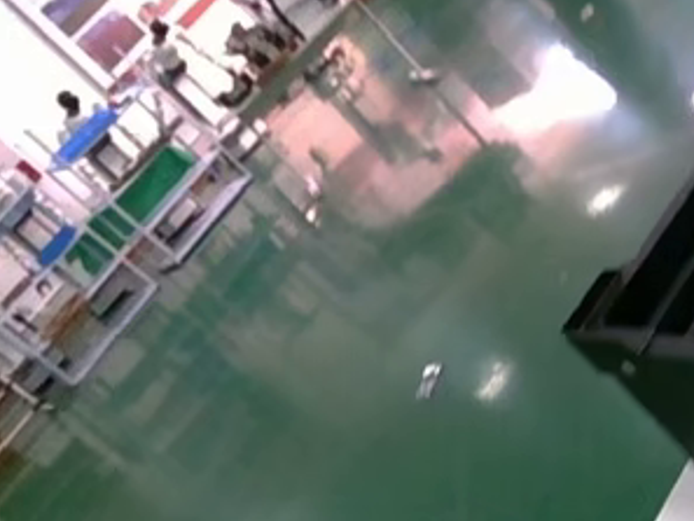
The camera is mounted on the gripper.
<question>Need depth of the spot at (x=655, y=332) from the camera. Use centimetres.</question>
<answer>Roughly 59.9 centimetres.</answer>
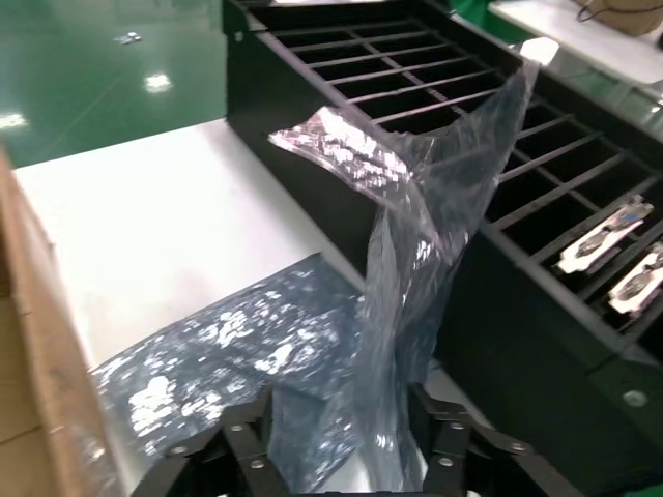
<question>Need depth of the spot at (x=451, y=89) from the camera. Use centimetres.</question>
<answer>Roughly 48.7 centimetres.</answer>
